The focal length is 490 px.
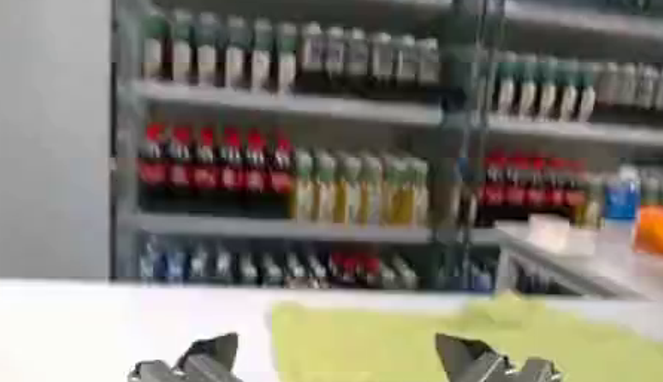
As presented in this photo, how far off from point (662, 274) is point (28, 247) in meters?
1.992

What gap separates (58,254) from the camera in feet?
5.972

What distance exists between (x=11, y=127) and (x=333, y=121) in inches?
45.83

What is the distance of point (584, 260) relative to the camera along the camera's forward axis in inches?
42.70

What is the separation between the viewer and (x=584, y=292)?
3.524 ft

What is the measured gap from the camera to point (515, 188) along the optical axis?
1583mm

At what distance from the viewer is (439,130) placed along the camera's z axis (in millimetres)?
1526

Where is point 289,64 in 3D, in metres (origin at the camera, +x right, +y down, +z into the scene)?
(-0.120, -0.350, 1.388)

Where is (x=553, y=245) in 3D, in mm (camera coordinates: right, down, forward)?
(533, 134, 1197)

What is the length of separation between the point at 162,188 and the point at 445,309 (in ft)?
3.027

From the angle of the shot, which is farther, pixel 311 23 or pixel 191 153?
pixel 311 23

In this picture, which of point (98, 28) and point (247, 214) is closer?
point (247, 214)

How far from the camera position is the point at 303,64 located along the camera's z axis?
1.412m

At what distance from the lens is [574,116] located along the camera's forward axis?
1635 mm

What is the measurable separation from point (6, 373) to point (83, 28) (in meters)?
1.603

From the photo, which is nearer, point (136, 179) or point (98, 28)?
point (136, 179)

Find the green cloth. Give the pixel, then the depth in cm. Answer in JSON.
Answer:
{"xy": [576, 376], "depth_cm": 54.1}

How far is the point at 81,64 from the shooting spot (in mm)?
1742
